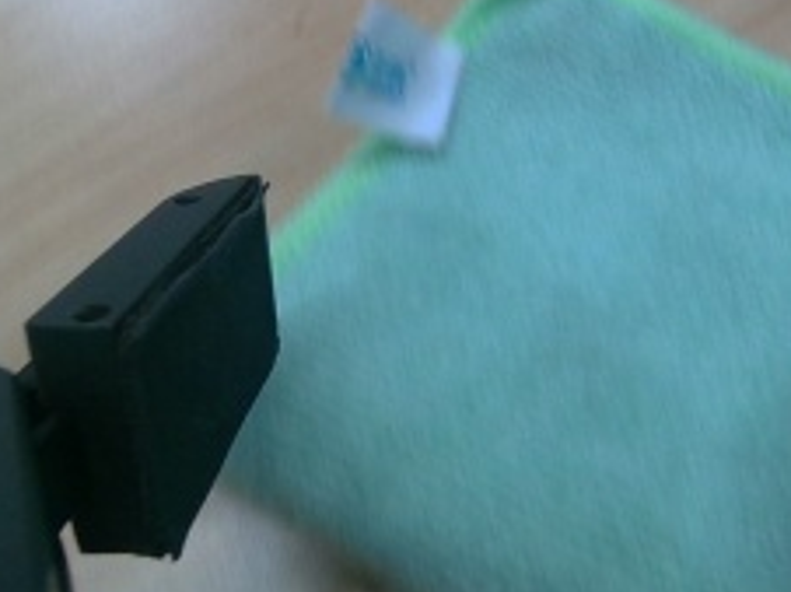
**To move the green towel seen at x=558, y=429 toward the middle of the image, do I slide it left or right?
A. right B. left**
B

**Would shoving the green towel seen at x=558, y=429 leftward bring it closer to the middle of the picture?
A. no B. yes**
B

